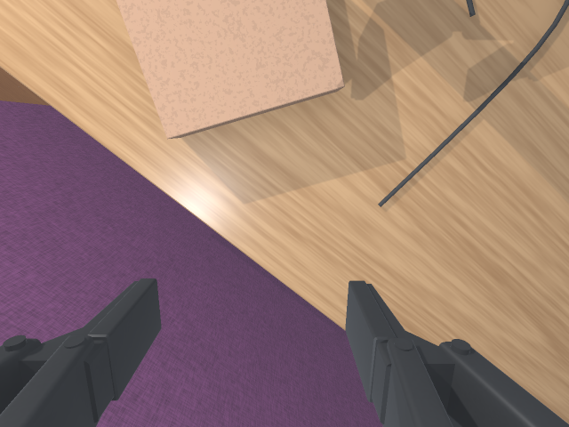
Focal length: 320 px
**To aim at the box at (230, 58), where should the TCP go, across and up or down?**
Left by 3.7 cm, then up by 13.2 cm

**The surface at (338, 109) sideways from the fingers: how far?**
Right by 7.6 cm

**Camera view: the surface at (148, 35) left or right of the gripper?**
Left

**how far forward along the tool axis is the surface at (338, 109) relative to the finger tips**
Around 26.9 cm

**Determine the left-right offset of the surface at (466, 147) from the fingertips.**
Right by 23.0 cm

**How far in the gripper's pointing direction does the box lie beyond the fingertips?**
Around 22.1 cm

